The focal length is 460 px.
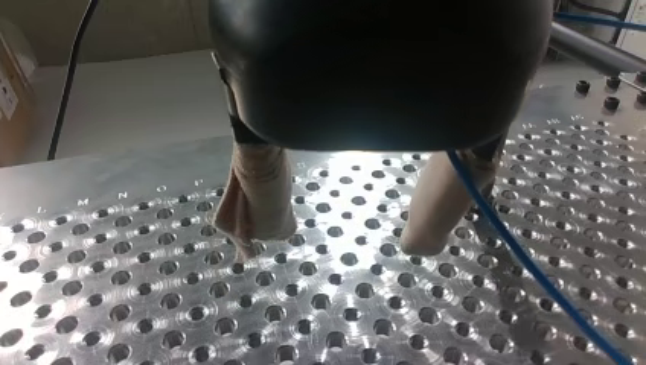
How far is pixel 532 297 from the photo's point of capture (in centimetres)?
19.8

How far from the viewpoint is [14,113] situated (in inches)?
66.75

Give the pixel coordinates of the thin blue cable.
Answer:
(540, 277)

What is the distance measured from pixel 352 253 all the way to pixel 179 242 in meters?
0.08

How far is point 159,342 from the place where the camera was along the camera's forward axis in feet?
0.59

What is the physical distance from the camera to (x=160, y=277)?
8.11 inches

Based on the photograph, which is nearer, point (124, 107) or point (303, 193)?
point (303, 193)

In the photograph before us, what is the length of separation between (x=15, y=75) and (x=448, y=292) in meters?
2.09

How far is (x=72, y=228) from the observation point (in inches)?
9.09

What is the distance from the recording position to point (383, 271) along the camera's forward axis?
21.0 centimetres

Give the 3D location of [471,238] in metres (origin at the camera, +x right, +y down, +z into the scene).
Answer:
(0.070, 0.020, 0.228)

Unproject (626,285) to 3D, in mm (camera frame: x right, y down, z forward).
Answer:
(132, 39, 206)

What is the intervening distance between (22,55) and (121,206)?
2132 millimetres

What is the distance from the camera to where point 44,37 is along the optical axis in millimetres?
2054

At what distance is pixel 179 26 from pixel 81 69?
488 millimetres

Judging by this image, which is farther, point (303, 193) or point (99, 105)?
point (99, 105)

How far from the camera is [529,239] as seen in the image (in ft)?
0.74
